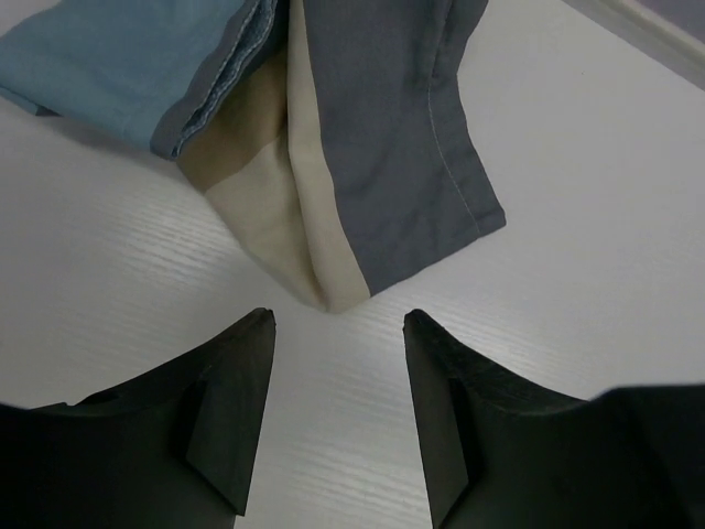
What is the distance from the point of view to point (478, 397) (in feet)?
0.244

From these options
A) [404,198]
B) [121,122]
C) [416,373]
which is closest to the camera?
[416,373]

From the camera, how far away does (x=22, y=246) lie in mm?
196

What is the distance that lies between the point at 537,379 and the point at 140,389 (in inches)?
9.22

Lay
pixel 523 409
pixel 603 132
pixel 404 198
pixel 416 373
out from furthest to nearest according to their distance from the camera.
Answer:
pixel 603 132 > pixel 404 198 > pixel 416 373 > pixel 523 409

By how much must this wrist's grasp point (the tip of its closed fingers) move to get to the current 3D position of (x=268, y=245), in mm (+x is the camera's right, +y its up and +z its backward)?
(-39, 29, -73)

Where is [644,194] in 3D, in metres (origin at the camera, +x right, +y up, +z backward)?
(0.192, 0.050, -0.283)

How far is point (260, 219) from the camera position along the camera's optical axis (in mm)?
221

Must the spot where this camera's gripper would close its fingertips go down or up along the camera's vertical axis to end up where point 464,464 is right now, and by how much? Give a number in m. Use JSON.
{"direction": "down", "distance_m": 0.018}

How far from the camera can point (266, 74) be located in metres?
0.212

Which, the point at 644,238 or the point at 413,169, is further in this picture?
the point at 644,238

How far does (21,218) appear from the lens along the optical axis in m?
0.196

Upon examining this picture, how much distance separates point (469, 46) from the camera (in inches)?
10.03

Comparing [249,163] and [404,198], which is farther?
[404,198]

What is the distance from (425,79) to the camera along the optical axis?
234 millimetres

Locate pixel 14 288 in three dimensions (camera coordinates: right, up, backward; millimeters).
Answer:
(-156, -8, -195)

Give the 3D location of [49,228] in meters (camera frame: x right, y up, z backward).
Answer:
(-0.143, 0.020, -0.199)

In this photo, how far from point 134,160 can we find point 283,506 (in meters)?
0.189

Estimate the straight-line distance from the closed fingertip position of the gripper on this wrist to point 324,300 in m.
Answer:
0.078

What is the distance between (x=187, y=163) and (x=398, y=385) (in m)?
0.158

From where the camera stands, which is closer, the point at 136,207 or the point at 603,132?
the point at 136,207

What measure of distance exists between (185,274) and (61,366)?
70mm

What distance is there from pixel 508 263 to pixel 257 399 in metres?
0.177

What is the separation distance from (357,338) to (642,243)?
0.201 m

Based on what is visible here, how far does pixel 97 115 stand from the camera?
0.163 m

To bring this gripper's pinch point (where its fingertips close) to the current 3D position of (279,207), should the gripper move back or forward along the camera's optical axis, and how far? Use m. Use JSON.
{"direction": "forward", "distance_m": 0.073}

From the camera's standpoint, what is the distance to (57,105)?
166 mm
